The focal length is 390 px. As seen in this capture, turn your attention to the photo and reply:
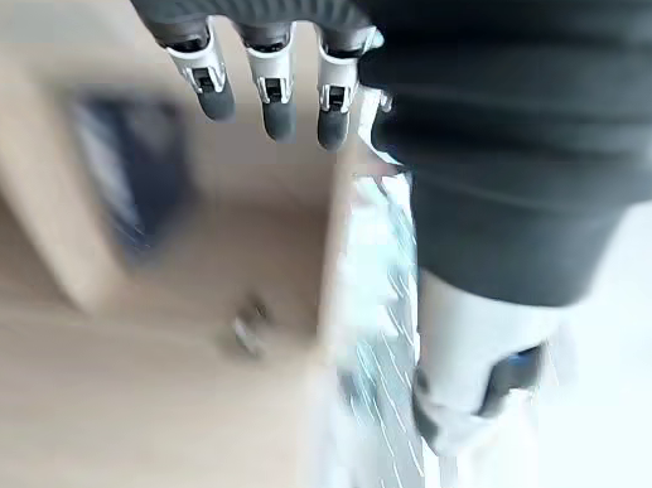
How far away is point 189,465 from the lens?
438 millimetres

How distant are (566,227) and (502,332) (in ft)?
0.224

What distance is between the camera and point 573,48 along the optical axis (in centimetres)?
7.3

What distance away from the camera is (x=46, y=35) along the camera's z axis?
0.311 meters

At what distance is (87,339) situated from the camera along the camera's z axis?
20.46 inches

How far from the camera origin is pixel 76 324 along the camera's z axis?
0.533m

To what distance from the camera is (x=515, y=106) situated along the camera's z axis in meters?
0.089

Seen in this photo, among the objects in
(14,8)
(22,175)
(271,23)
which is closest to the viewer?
(271,23)

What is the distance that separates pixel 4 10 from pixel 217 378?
1.400 ft

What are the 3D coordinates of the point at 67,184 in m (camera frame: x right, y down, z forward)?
(-0.350, -0.080, 0.518)

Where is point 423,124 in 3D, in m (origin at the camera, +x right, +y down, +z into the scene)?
(0.026, -0.033, 0.109)

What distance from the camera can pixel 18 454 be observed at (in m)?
0.431

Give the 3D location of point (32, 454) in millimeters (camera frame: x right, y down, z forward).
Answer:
(-335, 241, 432)

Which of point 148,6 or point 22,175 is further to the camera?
point 22,175

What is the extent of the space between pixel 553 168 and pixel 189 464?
48.2 centimetres

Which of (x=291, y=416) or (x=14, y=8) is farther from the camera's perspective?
(x=291, y=416)

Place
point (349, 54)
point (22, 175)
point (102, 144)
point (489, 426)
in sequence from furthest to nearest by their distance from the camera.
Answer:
point (102, 144), point (22, 175), point (489, 426), point (349, 54)

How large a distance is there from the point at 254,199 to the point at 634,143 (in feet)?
2.166

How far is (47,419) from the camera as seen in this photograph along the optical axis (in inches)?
17.93

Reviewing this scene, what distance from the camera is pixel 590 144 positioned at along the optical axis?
3.58 inches

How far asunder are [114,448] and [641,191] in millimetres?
532

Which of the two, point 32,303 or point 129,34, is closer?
point 129,34

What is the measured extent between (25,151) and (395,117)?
497 millimetres
